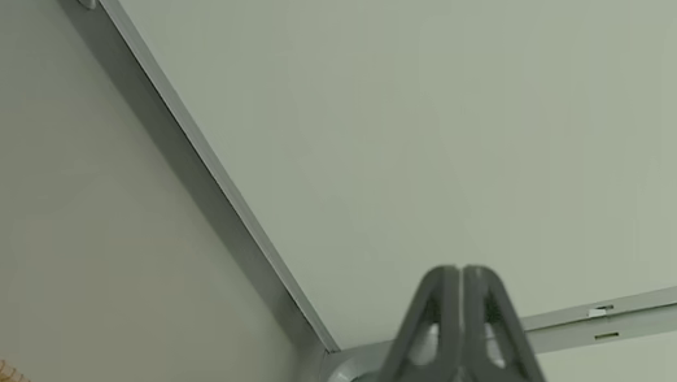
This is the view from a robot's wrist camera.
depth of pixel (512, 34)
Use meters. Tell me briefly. Looks like 0.660 m.
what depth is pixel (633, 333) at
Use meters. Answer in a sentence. It's 0.835 m away.
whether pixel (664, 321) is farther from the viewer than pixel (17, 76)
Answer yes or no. Yes
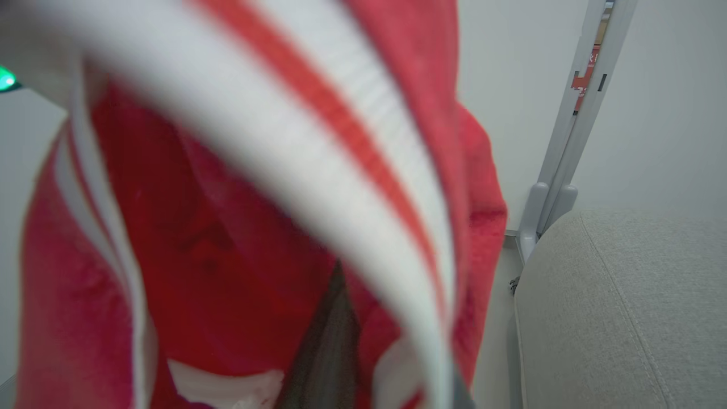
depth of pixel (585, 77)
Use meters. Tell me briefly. Looks like 0.577 m.
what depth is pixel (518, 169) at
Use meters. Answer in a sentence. It's 0.707 m away.
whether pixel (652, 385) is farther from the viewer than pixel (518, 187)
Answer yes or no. No
